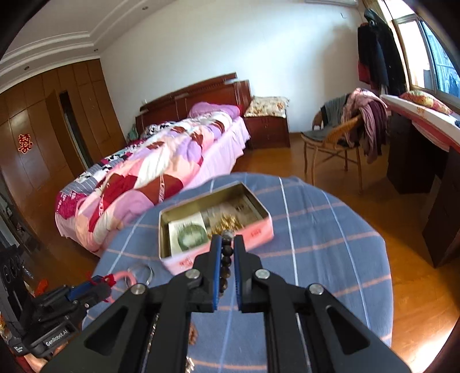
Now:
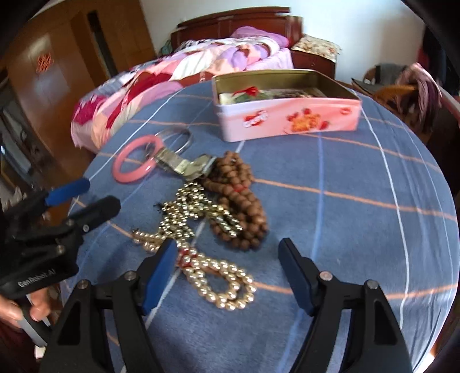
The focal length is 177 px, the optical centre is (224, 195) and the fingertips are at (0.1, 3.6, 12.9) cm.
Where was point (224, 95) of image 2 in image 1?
[171, 225]
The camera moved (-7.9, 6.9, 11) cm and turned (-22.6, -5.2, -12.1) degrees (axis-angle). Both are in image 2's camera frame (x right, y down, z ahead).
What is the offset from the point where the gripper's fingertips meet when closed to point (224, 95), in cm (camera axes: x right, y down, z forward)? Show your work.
Match in image 1: (171, 225)
Lens distortion: too large to triangulate
Depth: about 27.6 cm
Right of the camera: about -0.1 cm
Down from the camera: about -17.7 cm
Offset = (right, down, depth) - fingertips = (-0.1, -17.7, 27.6) - (0.1, 3.6, 12.9) = (-0.2, -21.3, 14.7) cm
Between the fingers? no
